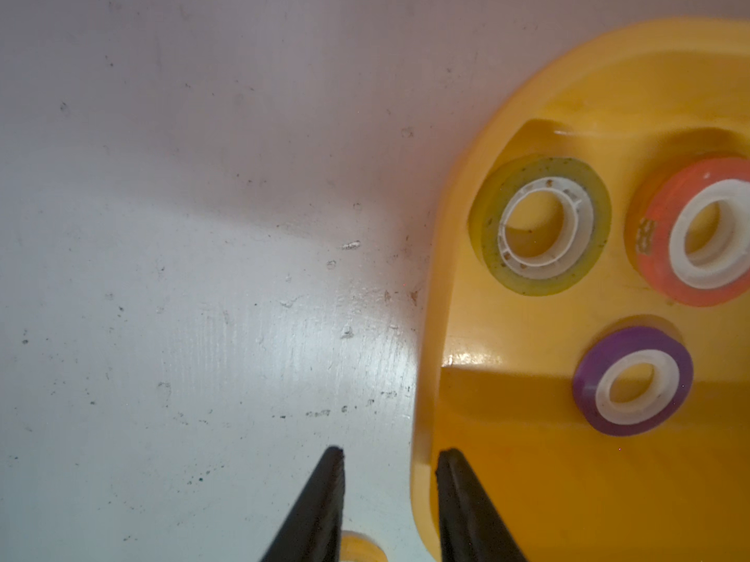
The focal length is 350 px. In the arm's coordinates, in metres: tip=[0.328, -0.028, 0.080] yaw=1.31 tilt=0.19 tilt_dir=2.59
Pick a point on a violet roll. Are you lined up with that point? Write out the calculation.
Violet roll: at (582, 386)
Going straight down, the gripper lands at: (380, 343)
Error right in the image ~ 0.096 m
Error up in the image ~ -0.021 m
Image right, in the arm's axes = (cos(yaw), sin(yaw)) = (cos(1.31), sin(1.31)) = (0.258, 0.966)
Image up, in the arm's axes = (-sin(yaw), cos(yaw)) = (-0.966, 0.258)
Move = error right * image right + error up * image up = 0.096 * (0.258, 0.966) + (-0.021) * (-0.966, 0.258) = (0.045, 0.087) m
Target = tip + move = (0.328, -0.028) + (0.045, 0.087) = (0.373, 0.059) m
Distance to move = sqrt(0.045**2 + 0.087**2) = 0.098 m
Lined up (within 0.02 m)? 0.098 >= 0.02, so no
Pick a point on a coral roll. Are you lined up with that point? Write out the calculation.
Coral roll: at (652, 234)
Going straight down, the gripper lands at: (380, 343)
Error right in the image ~ 0.105 m
Error up in the image ~ 0.050 m
Image right, in the arm's axes = (cos(yaw), sin(yaw)) = (cos(1.31), sin(1.31)) = (0.258, 0.966)
Image up, in the arm's axes = (-sin(yaw), cos(yaw)) = (-0.966, 0.258)
Move = error right * image right + error up * image up = 0.105 * (0.258, 0.966) + 0.050 * (-0.966, 0.258) = (-0.021, 0.114) m
Target = tip + move = (0.328, -0.028) + (-0.021, 0.114) = (0.307, 0.086) m
Distance to move = sqrt((-0.021)**2 + 0.114**2) = 0.116 m
Lined up (within 0.02 m)? 0.116 >= 0.02, so no
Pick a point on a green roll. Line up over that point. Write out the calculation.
Green roll: at (485, 228)
Going straight down, the gripper lands at: (380, 343)
Error right in the image ~ 0.040 m
Error up in the image ~ 0.053 m
Image right, in the arm's axes = (cos(yaw), sin(yaw)) = (cos(1.31), sin(1.31)) = (0.258, 0.966)
Image up, in the arm's axes = (-sin(yaw), cos(yaw)) = (-0.966, 0.258)
Move = error right * image right + error up * image up = 0.040 * (0.258, 0.966) + 0.053 * (-0.966, 0.258) = (-0.041, 0.052) m
Target = tip + move = (0.328, -0.028) + (-0.041, 0.052) = (0.287, 0.024) m
Distance to move = sqrt((-0.041)**2 + 0.052**2) = 0.066 m
Lined up before moving (within 0.02 m)? 0.066 >= 0.02, so no
